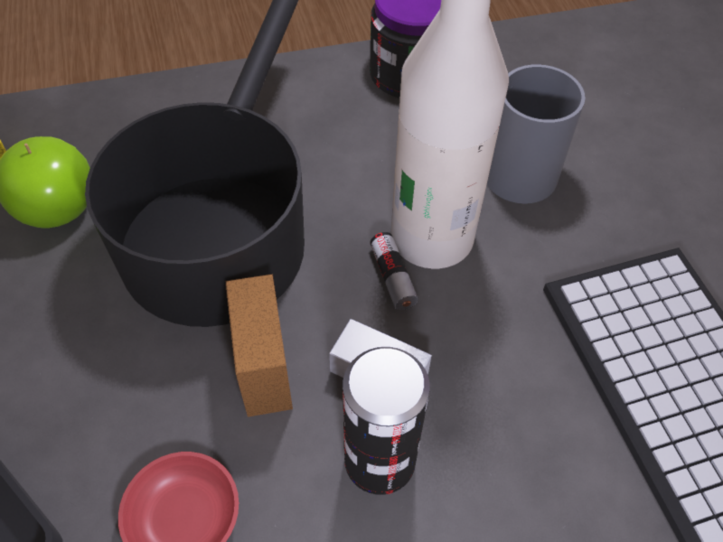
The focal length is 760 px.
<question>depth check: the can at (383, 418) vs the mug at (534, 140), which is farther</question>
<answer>mug</answer>
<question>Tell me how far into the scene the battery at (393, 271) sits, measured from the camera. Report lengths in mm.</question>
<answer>643</answer>
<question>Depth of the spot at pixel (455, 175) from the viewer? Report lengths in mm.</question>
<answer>570</answer>
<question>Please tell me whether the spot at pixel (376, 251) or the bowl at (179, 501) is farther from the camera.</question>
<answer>spot at pixel (376, 251)</answer>
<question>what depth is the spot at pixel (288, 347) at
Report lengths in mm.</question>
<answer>624</answer>
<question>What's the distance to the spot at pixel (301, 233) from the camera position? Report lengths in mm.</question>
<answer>643</answer>
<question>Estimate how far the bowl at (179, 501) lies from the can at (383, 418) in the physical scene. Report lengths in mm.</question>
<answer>193</answer>
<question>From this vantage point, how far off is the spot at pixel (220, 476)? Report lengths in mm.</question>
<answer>547</answer>
